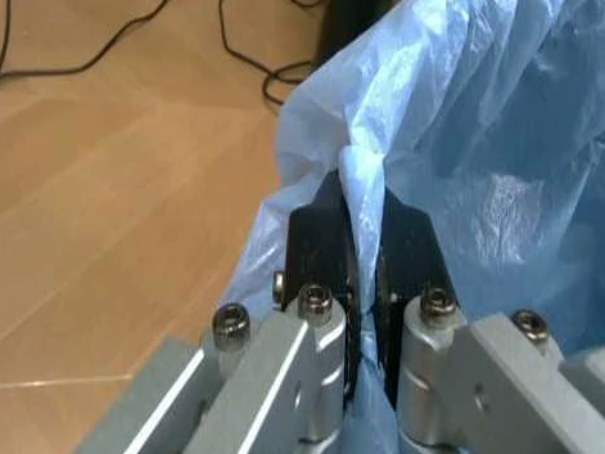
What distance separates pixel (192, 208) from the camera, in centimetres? 67.6 cm
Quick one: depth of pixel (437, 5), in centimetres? 12.9 cm
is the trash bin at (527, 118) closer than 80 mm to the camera no
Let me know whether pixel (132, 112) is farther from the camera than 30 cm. yes
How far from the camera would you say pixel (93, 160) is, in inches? 27.1 in
